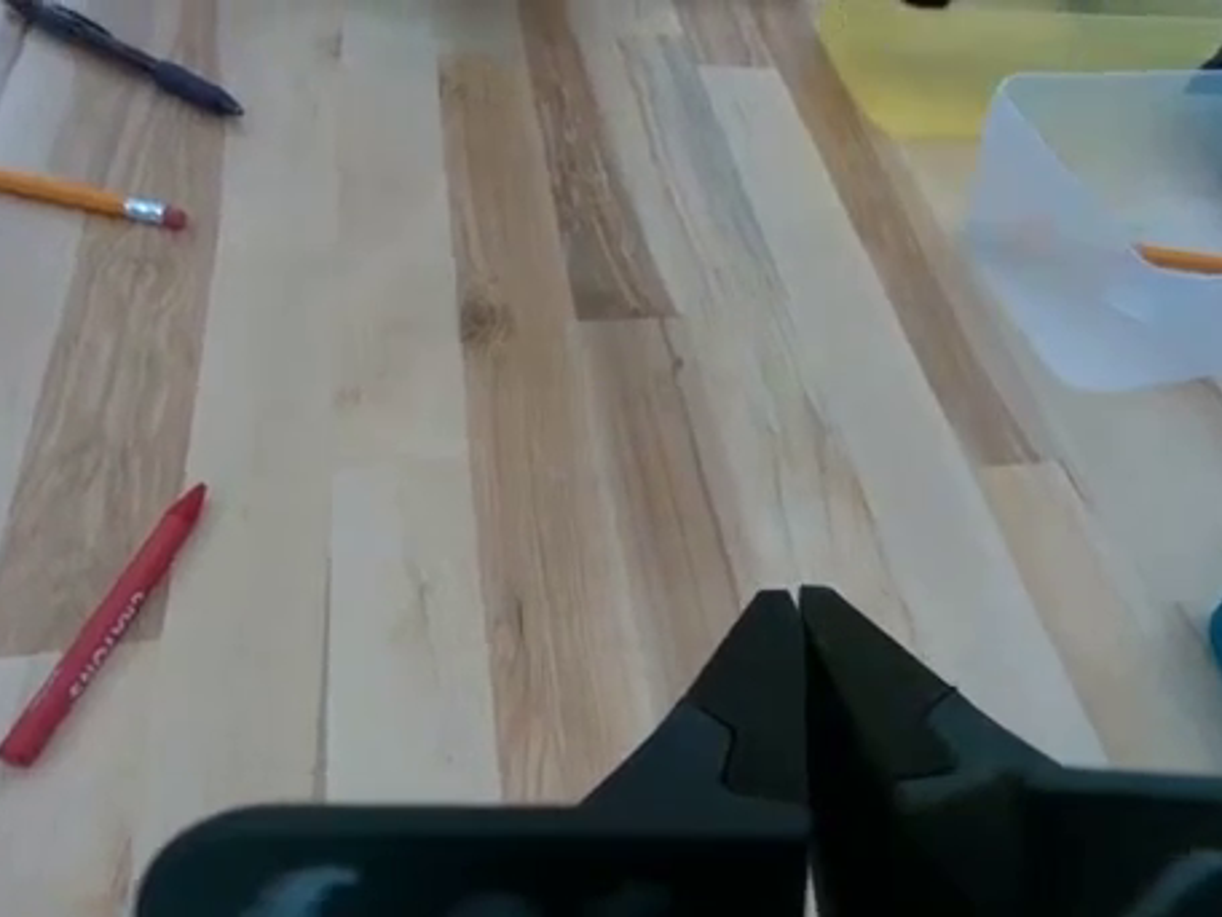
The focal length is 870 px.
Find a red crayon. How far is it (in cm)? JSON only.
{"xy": [95, 626], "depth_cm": 23.3}
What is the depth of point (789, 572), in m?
0.281
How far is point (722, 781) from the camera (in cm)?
6.1
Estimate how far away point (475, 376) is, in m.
0.309
